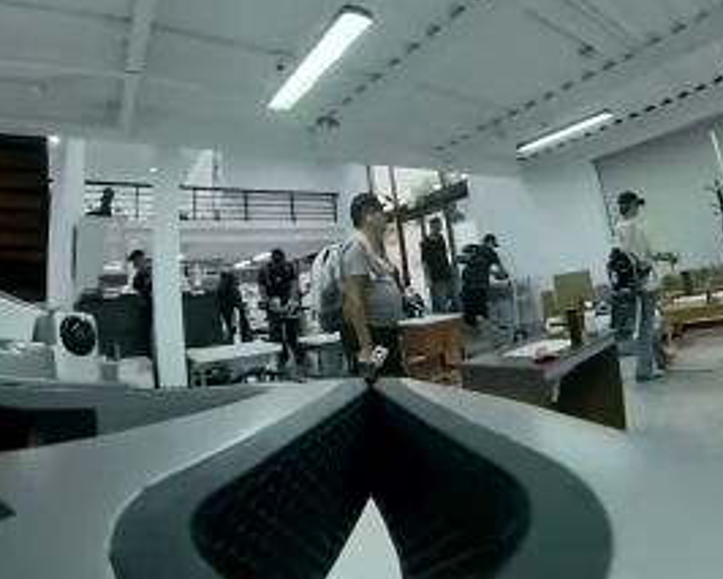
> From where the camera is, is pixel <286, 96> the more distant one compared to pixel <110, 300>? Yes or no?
No
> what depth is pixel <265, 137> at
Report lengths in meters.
I'd estimate 3.86 meters.
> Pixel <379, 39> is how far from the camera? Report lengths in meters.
Around 2.49 meters.
